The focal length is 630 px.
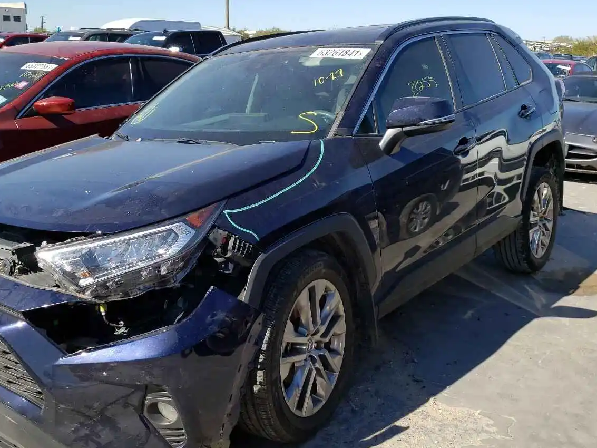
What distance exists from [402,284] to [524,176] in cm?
175

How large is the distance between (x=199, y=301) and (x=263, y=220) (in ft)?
1.36

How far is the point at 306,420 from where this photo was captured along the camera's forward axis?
274 cm

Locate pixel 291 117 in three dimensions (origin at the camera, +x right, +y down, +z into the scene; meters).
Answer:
(-0.04, -0.53, 3.18)

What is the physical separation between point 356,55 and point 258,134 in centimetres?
76

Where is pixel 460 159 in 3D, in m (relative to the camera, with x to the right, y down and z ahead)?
(0.92, -0.37, 3.68)

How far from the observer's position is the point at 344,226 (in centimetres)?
276

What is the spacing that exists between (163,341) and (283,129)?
135 centimetres

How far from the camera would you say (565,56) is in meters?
32.8

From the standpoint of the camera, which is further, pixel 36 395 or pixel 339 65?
pixel 339 65

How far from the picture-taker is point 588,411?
10.6 feet

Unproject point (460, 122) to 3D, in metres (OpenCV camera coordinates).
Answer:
(0.94, -0.59, 3.76)

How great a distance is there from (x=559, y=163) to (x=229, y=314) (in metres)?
3.90

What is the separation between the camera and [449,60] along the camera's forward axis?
3.94m

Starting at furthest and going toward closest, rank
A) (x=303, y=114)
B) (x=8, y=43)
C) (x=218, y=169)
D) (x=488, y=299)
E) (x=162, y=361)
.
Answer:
1. (x=8, y=43)
2. (x=488, y=299)
3. (x=303, y=114)
4. (x=218, y=169)
5. (x=162, y=361)

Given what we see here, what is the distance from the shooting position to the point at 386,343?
384cm

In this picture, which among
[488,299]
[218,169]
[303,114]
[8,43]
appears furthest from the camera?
[8,43]

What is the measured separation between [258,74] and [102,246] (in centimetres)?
179

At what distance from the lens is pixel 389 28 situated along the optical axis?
3.63 meters

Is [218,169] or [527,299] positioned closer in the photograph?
[218,169]

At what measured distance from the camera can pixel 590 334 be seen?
13.6 feet

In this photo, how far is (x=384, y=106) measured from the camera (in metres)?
3.29

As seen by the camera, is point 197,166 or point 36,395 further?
point 197,166
